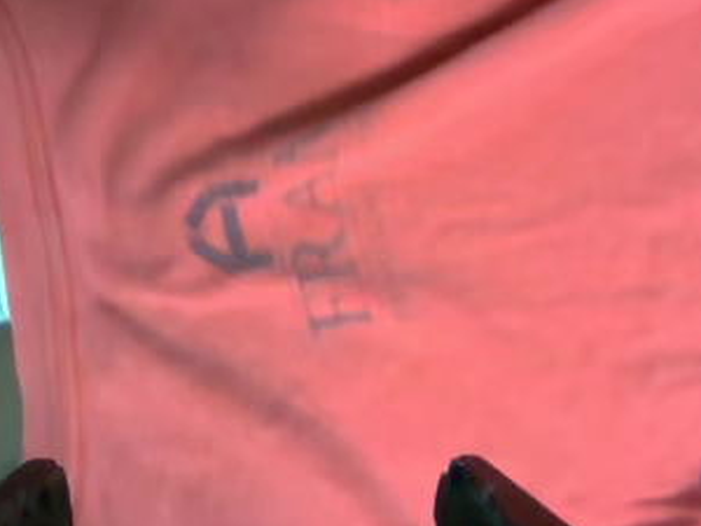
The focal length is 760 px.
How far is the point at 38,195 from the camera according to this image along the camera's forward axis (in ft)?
0.845

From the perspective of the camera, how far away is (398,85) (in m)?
0.282

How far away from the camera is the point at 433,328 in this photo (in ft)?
0.943

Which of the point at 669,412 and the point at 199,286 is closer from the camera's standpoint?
the point at 199,286

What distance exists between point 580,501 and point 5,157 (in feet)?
0.810

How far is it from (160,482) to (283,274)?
0.087 m

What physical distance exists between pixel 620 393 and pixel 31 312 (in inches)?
8.67

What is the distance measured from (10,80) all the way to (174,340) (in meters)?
0.109

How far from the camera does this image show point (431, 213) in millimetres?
286

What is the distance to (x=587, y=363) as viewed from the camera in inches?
11.80

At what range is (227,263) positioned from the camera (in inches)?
10.69

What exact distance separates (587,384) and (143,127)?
0.625ft

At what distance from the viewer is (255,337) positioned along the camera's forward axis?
27.5 cm

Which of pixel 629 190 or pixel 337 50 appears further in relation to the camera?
pixel 629 190

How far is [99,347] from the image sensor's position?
0.264m

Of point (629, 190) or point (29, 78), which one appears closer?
point (29, 78)

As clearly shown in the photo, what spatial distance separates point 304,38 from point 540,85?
9.0cm

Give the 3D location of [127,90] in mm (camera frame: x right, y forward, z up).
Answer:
(-80, 262, 62)

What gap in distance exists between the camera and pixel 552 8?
29.2 cm

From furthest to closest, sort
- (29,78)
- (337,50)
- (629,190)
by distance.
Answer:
(629,190) > (337,50) > (29,78)

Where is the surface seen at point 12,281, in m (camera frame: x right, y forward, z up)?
(-0.120, 0.257, -0.007)

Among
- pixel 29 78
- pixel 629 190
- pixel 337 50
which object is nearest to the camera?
pixel 29 78

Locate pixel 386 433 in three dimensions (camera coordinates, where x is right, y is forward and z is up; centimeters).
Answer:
(1.2, 28.5, -6.2)
